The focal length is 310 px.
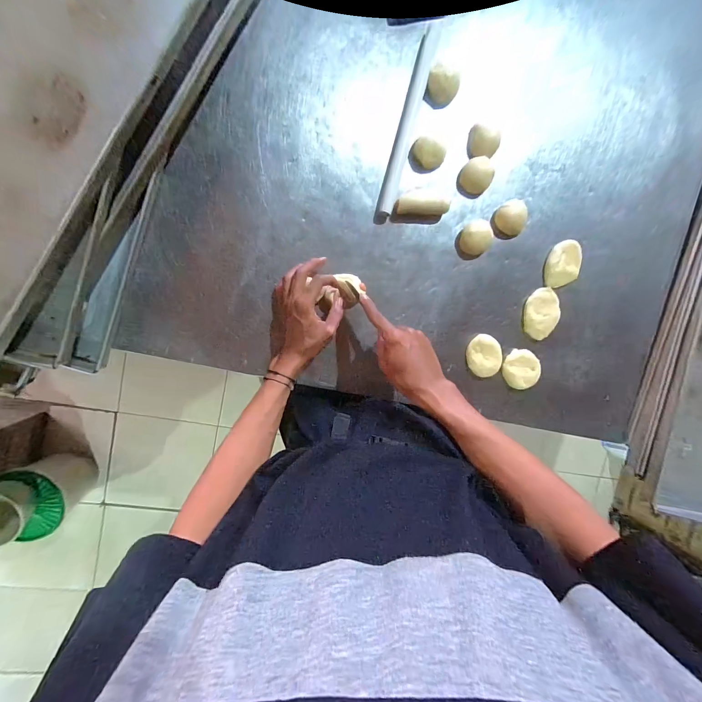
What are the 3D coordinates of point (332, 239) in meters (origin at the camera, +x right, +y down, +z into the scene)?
(-0.031, -0.187, 0.520)

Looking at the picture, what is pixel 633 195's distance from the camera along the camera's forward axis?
575 millimetres

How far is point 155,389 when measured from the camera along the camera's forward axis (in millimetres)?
1319

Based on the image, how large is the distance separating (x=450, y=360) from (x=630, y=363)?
38.7 cm

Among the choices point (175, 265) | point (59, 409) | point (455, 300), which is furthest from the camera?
point (59, 409)

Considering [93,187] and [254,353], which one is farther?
[254,353]

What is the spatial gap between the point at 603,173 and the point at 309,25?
56.7cm

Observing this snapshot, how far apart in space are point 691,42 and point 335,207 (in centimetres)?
69.5

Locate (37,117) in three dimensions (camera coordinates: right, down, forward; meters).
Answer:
(-0.365, -0.272, 0.360)

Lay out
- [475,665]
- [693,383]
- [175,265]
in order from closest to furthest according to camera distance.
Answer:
1. [475,665]
2. [175,265]
3. [693,383]

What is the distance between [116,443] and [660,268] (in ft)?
6.083

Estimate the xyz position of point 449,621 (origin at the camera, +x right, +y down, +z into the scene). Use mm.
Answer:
(61, 169, 194)

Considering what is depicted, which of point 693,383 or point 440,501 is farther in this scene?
point 693,383

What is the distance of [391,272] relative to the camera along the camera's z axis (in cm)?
54.0

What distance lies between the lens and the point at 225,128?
472mm

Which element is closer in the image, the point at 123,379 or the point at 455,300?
the point at 455,300

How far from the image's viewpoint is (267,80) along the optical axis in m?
0.472

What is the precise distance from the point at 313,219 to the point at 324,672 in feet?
1.719

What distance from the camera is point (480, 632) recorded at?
7.31 inches

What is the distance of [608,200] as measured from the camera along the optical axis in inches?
22.77

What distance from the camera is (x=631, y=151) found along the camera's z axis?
0.569m

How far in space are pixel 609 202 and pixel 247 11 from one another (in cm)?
67.2

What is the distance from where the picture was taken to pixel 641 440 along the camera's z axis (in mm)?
610
